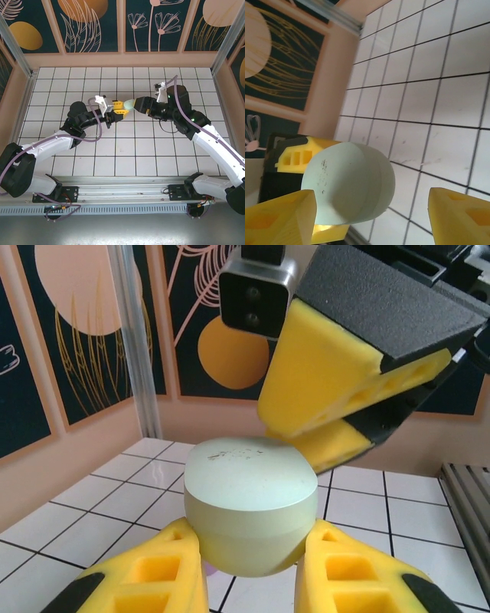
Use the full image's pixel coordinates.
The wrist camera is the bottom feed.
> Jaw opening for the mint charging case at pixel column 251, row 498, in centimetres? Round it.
4
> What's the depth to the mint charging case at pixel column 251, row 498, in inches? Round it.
3
